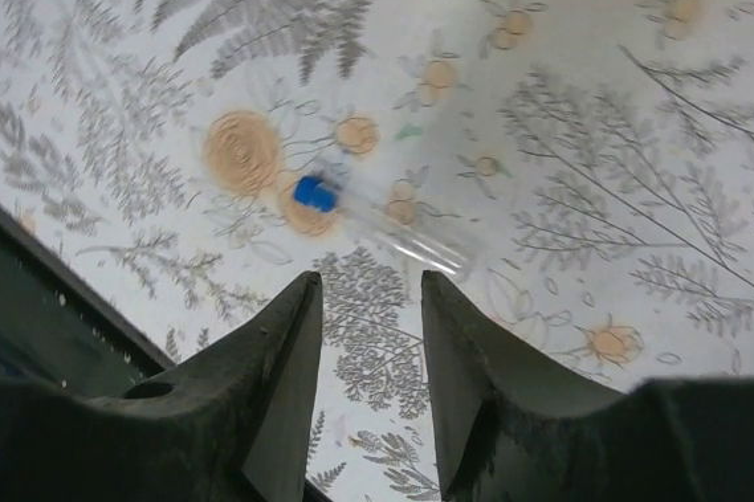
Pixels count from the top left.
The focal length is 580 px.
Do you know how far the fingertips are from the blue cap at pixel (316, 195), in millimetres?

107 millimetres

